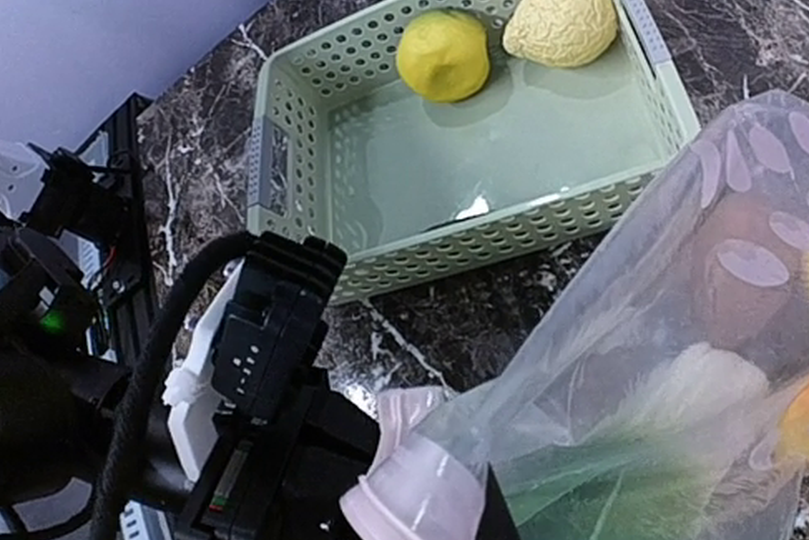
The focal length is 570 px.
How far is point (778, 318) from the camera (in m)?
0.20
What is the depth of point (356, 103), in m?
0.50
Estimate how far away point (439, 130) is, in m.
0.45
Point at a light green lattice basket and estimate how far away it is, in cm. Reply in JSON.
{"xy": [429, 191], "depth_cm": 43.1}
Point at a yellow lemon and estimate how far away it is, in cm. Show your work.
Location: (444, 55)
Endpoints: (443, 10), (443, 102)
Span in pixels = 102 - 10 = 92 px
Actual span ~ 7.1 cm
Distance from the camera = focal length * actual span / span in pixels = 570 * 7.1 / 92 = 44.0 cm
